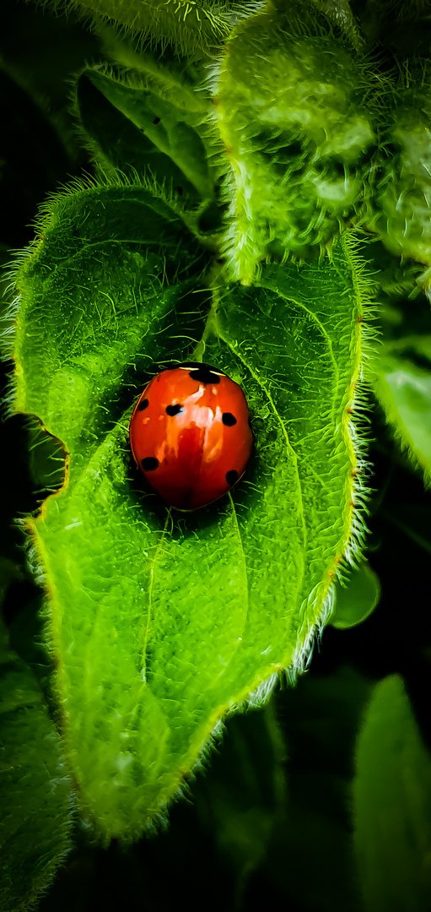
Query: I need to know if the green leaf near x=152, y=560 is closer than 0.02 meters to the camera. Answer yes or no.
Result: no
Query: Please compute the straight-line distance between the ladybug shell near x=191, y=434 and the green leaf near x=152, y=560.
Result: About 0.008 meters, straight-line.
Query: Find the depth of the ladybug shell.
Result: Roughly 0.041 meters.
